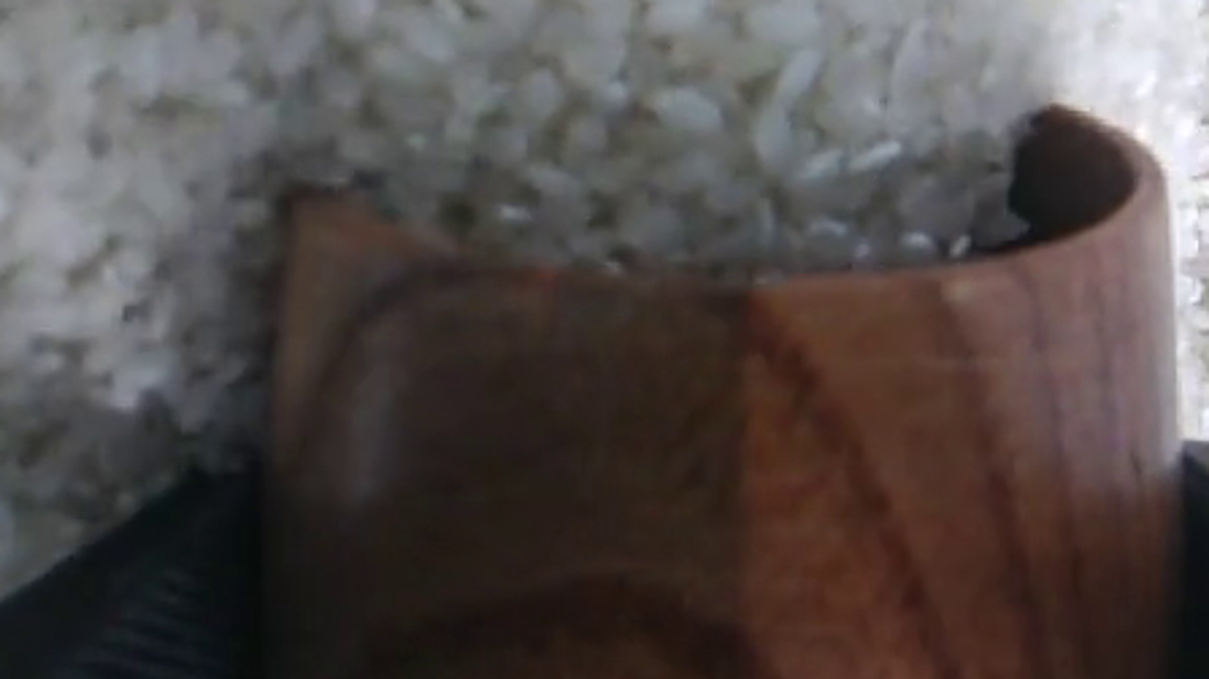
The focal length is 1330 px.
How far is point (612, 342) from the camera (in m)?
0.077
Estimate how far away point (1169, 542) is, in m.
0.100
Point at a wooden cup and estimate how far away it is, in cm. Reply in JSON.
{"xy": [720, 618], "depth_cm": 7.8}
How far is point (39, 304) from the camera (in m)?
0.098
